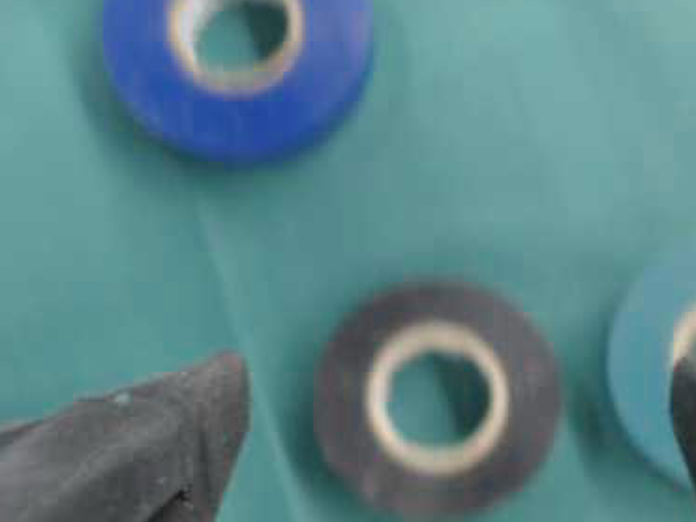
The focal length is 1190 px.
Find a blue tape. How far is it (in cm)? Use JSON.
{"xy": [231, 126], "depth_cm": 32.7}
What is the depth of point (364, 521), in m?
0.33
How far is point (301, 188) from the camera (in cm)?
34.3
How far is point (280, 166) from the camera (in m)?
0.34
